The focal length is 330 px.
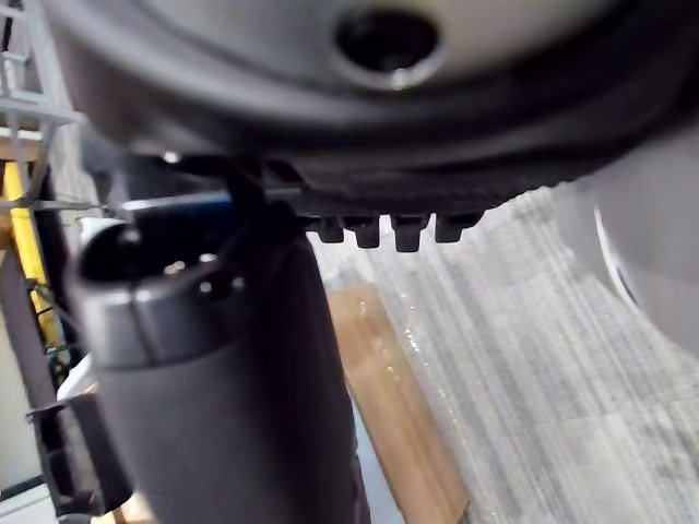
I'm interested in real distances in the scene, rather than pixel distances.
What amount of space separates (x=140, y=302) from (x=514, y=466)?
88.8 cm

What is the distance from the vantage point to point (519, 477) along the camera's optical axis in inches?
28.27

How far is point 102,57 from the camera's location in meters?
0.034

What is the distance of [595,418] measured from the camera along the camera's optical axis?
1.987ft

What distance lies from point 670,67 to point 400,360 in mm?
810

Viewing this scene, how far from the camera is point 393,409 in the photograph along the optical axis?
723 millimetres

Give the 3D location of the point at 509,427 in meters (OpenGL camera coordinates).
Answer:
(0.327, -0.342, -0.709)

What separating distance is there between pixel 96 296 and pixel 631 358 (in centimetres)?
73.1

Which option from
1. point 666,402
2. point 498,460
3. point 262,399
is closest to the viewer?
point 262,399

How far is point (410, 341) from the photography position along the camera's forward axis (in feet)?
2.655

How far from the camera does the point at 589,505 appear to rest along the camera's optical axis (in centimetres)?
64.0

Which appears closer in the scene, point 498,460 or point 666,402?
point 666,402

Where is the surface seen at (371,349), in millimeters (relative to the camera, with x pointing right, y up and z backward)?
(34, -186, -744)

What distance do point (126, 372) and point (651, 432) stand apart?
31.16 inches

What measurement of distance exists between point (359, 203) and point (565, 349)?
68.7 cm

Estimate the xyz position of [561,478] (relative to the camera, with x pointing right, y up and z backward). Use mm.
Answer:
(414, -425, -663)

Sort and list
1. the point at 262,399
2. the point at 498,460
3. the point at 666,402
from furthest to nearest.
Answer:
the point at 498,460
the point at 666,402
the point at 262,399

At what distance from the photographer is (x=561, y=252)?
586 millimetres

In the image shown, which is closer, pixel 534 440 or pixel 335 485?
pixel 335 485

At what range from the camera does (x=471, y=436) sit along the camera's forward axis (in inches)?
30.32

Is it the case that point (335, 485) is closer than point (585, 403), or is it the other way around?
point (335, 485)

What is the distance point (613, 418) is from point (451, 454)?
367 mm

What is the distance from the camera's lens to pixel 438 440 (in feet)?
2.598
